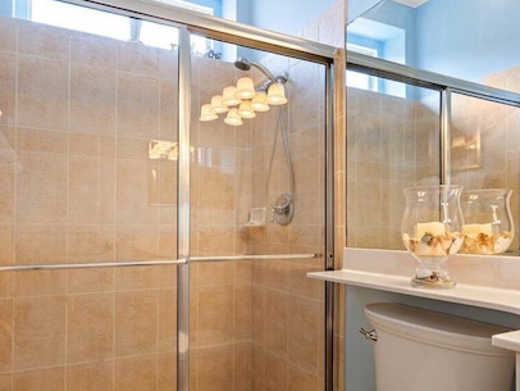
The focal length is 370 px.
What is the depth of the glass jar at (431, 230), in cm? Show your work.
Endpoints: (432, 185), (432, 288)
Actual span ≈ 33.3 cm
Apparent span = 288 - 185 = 103 px
Depth = focal length × actual span / apparent span = 370 × 33.3 / 103 = 119.6 cm
